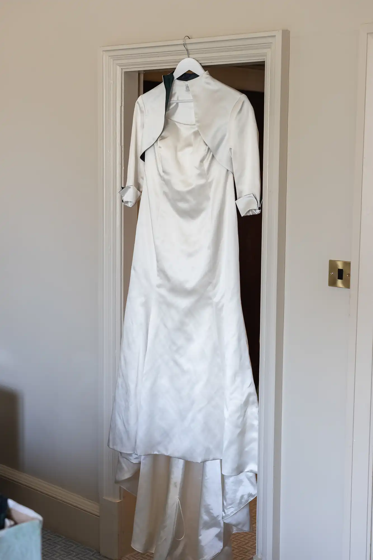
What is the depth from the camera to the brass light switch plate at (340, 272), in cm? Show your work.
Opposite edges: (339, 260), (339, 287)
Real size parallel to the image plane ≈ 8.9 cm
Size in the image = 287 - 260 = 27 px
Focal length ≈ 590 px
Distance = focal length * real size / size in the image = 590 * 8.9 / 27 = 194.5 cm
